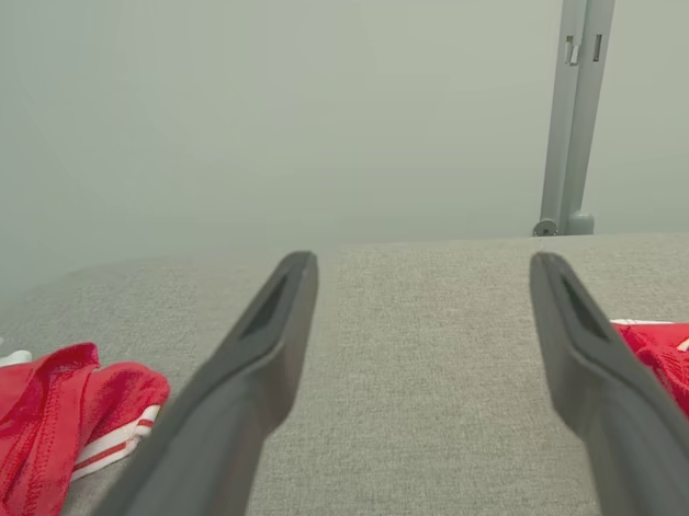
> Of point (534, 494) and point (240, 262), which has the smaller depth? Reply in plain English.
Going with point (534, 494).
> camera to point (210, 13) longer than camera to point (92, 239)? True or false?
False.
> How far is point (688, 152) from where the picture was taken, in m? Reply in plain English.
Somewhere near 0.716 meters.
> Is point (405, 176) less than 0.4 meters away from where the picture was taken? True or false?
False.
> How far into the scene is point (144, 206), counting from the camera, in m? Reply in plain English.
It's 0.793 meters away.
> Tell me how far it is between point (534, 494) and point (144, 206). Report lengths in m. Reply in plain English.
About 0.685 meters, straight-line.
